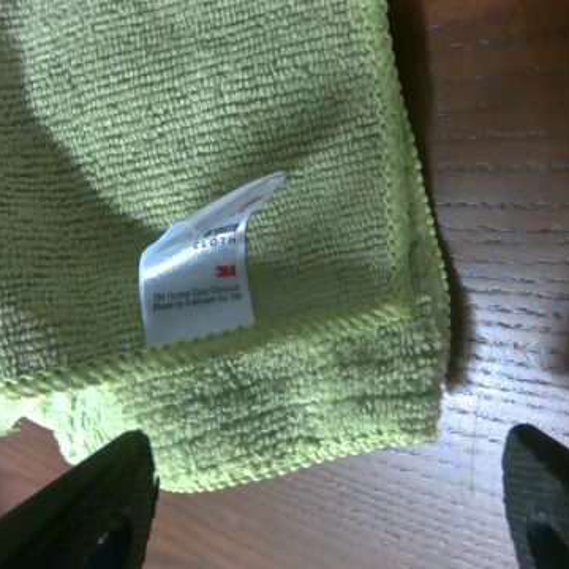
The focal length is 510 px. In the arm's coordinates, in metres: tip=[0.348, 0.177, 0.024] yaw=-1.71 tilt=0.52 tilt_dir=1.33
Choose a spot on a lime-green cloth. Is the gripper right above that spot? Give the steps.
Lime-green cloth: at (65, 117)
Spot straight below the gripper: (362, 417)
Offset right in the image ~ -0.064 m
Offset up in the image ~ 0.059 m
Image right, in the arm's axes = (cos(yaw), sin(yaw)) = (cos(-1.71), sin(-1.71)) = (-0.139, -0.990)
Image up, in the arm's axes = (-sin(yaw), cos(yaw)) = (0.990, -0.139)
Move = offset right * image right + offset up * image up = -0.064 * (-0.139, -0.990) + 0.059 * (0.990, -0.139) = (0.067, 0.055) m
Goal = tip + move = (0.348, 0.177) + (0.067, 0.055) = (0.415, 0.232) m
Distance to move = sqrt(0.067**2 + 0.055**2) = 0.087 m
Lined up (within 0.02 m)? 0.087 >= 0.02, so no
